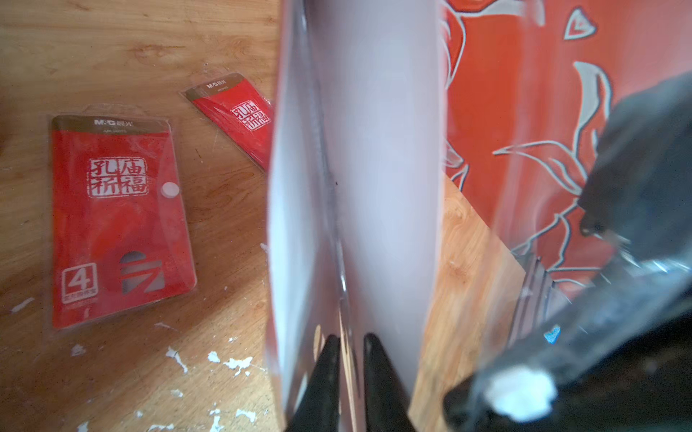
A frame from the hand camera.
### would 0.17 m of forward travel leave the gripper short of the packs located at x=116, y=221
nope

